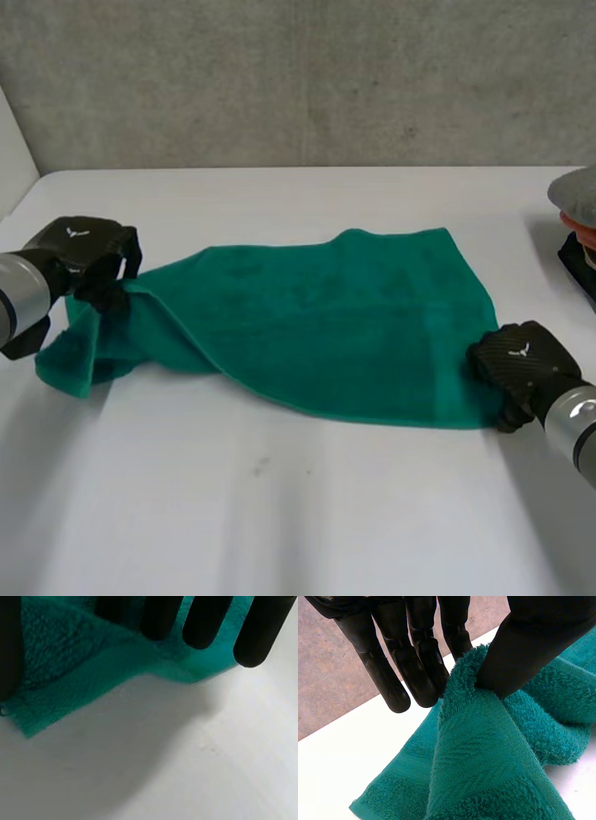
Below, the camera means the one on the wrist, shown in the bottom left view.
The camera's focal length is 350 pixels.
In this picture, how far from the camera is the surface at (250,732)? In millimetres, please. About 182 mm.
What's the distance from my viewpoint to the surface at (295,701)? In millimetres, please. About 238 mm.
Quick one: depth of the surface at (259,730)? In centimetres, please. About 18.8 cm.
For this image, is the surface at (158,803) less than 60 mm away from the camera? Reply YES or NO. NO.
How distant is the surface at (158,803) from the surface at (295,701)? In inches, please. About 6.0 in.
